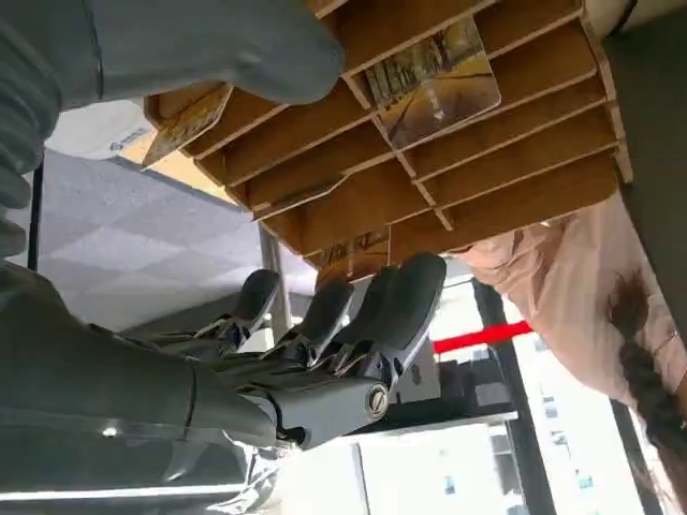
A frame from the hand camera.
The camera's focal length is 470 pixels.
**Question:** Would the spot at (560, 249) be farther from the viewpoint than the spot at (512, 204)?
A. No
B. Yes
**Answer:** B.

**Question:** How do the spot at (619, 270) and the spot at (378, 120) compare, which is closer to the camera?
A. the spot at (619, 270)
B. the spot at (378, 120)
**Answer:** B.

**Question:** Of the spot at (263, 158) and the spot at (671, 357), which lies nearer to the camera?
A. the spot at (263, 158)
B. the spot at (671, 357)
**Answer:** A.

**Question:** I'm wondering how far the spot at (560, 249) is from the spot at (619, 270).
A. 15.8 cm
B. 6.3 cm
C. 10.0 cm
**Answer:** C.

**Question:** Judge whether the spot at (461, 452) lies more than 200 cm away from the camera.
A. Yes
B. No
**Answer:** A.

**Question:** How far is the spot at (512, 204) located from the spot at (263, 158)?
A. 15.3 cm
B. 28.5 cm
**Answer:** A.

